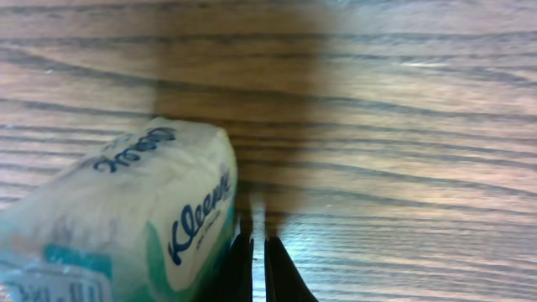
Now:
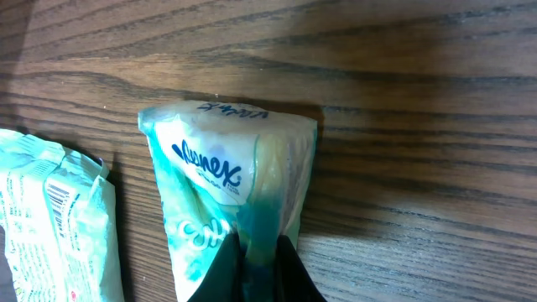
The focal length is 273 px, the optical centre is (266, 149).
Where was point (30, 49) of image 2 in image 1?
out of view
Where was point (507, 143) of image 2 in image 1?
[280, 146]
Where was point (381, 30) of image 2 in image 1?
[169, 42]
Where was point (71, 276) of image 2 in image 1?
out of view
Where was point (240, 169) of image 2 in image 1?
out of view
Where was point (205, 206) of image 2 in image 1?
out of view
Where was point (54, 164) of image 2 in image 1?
out of view
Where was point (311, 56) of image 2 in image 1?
[104, 62]
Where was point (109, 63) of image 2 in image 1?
out of view
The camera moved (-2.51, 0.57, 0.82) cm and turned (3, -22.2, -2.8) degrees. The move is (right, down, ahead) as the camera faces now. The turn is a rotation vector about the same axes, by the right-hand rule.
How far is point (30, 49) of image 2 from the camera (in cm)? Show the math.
Same point in image 1: out of view, so can't triangulate
Depth ~ 12.4 cm
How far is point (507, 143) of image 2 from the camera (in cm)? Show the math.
Same point in image 1: (280, 146)
Lens distortion: small
Without the rotation = (280, 146) rotated by (-3, 22.2, 2.8) degrees = (394, 164)
Shift in x = 394 - 507 = -113 px
Pixels from centre = 394 - 266 = 128 px
Depth = (focal length * move right - pixels from centre * move ahead) / shift = (273 * (-2.51) - 128 * 0.82) / (-113) = (-685.23 - 104.96) / (-113) = -790.19 / (-113) = 7.0 cm
